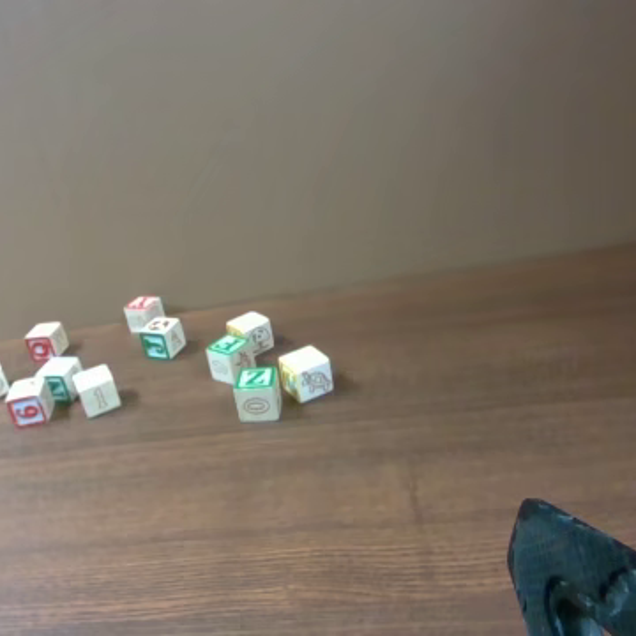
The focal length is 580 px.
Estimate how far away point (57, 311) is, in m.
0.66
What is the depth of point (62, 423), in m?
0.48
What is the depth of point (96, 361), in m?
0.58
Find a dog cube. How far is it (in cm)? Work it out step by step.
Pixel: (304, 364)
Endpoints: (297, 350), (315, 396)
Span in pixels = sqrt((315 - 297)^2 + (396 - 350)^2) = 49 px
Real span: about 3.8 cm
Depth = focal length * real span / span in pixels = 580 * 3.8 / 49 = 45.0 cm
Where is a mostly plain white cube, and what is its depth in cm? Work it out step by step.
Pixel: (96, 387)
Endpoints: (90, 370), (104, 412)
Span in pixels = sqrt((104 - 90)^2 + (412 - 370)^2) = 44 px
Real span: about 3.7 cm
Depth = focal length * real span / span in pixels = 580 * 3.7 / 44 = 48.8 cm
